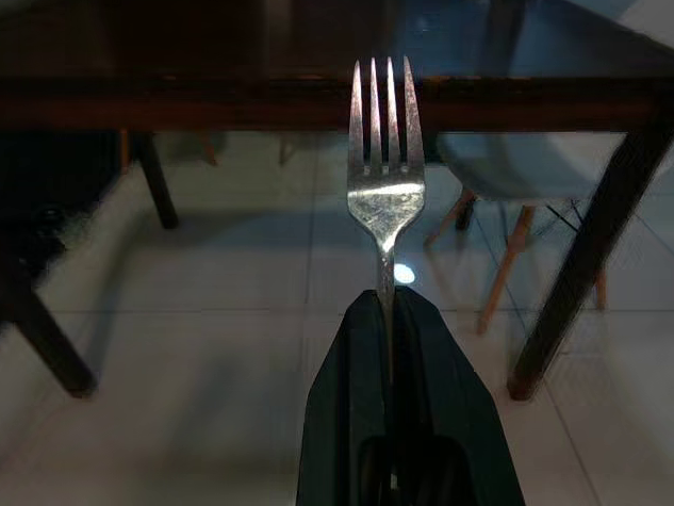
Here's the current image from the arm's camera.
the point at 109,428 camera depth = 34in.
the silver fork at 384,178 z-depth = 5in.
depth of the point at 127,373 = 37in.
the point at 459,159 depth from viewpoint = 36in.
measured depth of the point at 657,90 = 18in.
